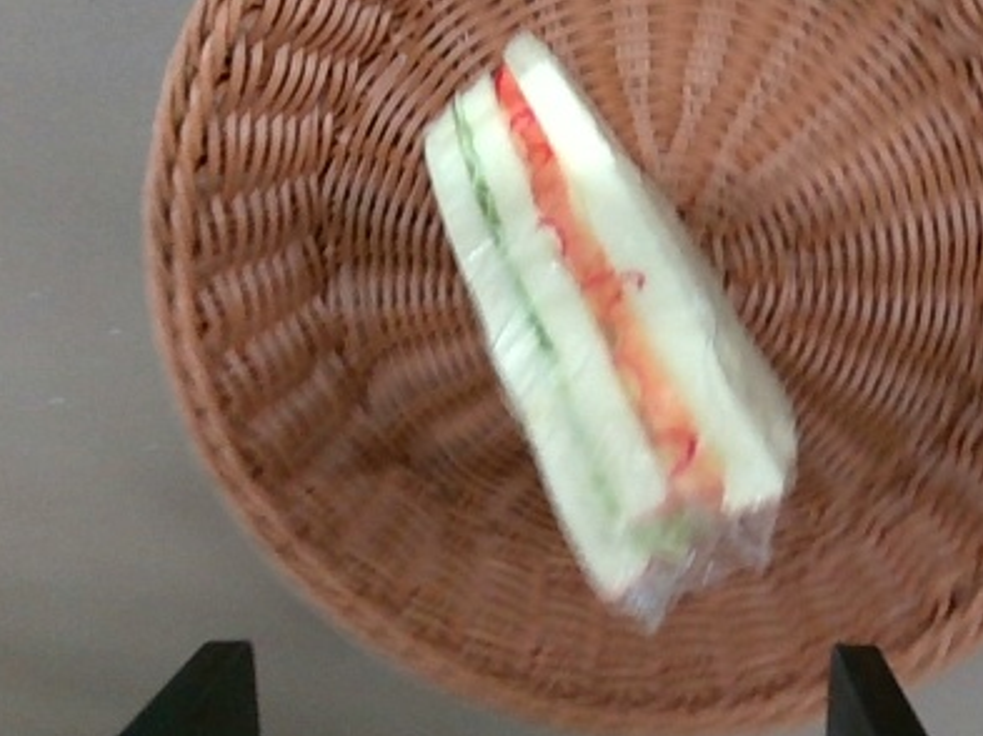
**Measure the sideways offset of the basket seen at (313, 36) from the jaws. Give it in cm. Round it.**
left 7 cm

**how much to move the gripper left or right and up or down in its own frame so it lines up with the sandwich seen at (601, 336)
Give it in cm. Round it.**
right 1 cm, then up 4 cm

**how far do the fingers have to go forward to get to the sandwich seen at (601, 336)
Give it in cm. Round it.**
7 cm

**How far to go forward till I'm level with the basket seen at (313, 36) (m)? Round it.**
0.13 m

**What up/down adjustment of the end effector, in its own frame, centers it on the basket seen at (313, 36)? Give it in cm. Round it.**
up 12 cm

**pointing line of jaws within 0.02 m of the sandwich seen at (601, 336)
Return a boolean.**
false

